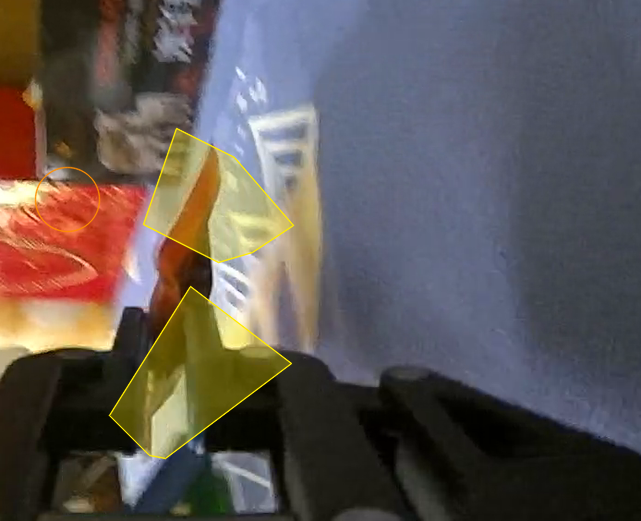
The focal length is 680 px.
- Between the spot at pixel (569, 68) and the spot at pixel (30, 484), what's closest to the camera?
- Closer: the spot at pixel (30, 484)
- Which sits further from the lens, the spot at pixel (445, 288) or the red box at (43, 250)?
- My answer is the red box at (43, 250).
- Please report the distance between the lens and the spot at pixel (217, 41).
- That's 12.6 inches.
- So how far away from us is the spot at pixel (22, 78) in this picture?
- About 22.6 inches from the camera.
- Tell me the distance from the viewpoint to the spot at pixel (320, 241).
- Looks like 8.1 inches.
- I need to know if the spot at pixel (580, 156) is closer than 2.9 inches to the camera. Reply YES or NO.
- NO
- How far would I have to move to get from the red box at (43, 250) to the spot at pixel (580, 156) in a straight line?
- Straight line: 22.7 inches.
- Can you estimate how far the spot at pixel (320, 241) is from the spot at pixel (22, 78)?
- roughly 19.1 inches
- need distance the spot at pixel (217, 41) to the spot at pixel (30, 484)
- 11.4 inches or so.
